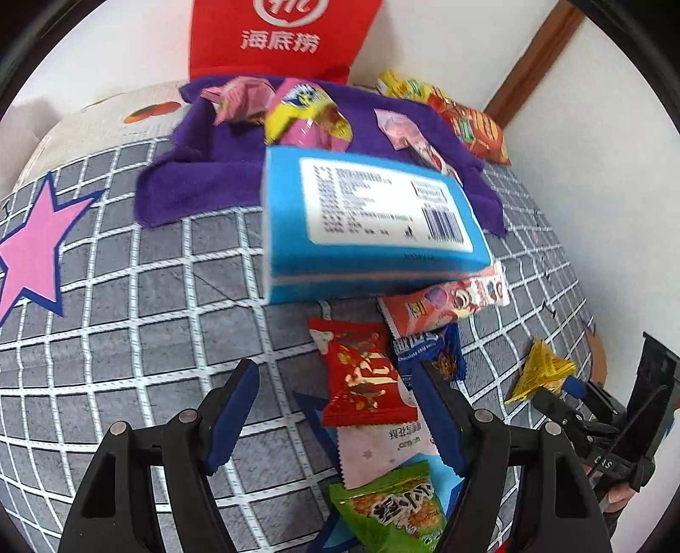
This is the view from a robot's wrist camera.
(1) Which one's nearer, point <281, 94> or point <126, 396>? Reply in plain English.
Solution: Pretty sure it's point <126, 396>.
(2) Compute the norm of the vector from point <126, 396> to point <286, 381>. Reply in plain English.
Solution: Around 0.104 m, point to point.
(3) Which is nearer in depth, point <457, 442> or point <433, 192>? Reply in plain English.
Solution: That's point <457, 442>.
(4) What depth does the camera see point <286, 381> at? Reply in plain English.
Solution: It's roughly 0.148 m from the lens.
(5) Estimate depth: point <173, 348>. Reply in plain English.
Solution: Approximately 0.134 m.
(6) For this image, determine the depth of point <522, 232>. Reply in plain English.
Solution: That's 0.311 m.
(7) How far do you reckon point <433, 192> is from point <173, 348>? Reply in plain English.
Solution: Roughly 0.203 m in a straight line.
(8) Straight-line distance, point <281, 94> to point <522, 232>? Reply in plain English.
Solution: They're about 0.366 m apart.
